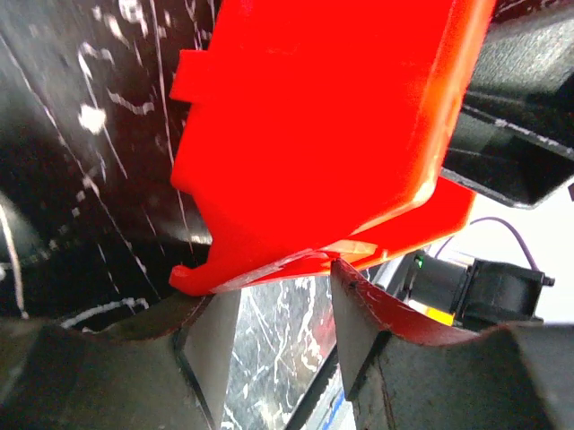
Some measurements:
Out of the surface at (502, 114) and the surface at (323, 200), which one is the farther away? The surface at (502, 114).
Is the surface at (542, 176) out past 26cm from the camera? No.
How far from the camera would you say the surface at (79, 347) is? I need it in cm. 4.1cm.
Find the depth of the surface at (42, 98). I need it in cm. 7.8cm.
